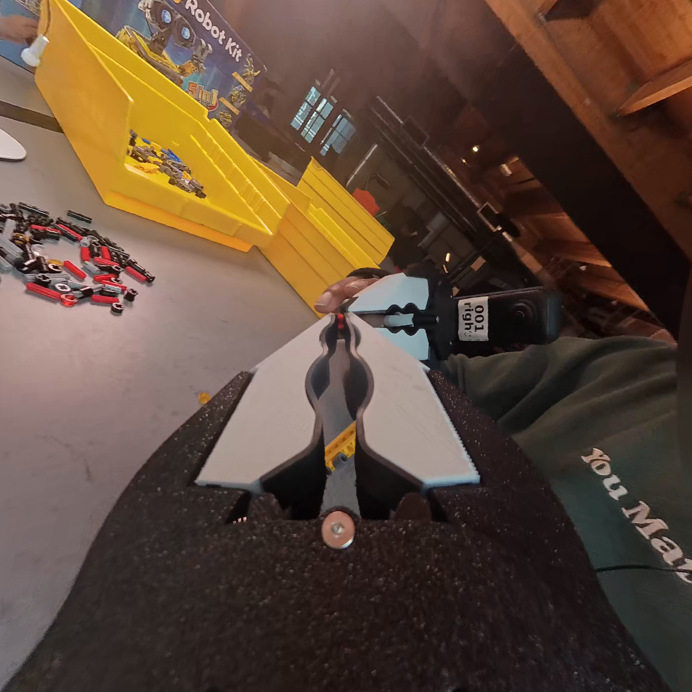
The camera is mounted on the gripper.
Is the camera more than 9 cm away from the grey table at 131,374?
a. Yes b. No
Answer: a
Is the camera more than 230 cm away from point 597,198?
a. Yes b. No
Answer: a
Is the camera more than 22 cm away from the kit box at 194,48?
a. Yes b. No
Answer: a
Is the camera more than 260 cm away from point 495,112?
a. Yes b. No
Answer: a
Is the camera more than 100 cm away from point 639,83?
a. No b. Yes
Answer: b
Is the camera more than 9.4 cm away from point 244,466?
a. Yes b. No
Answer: b
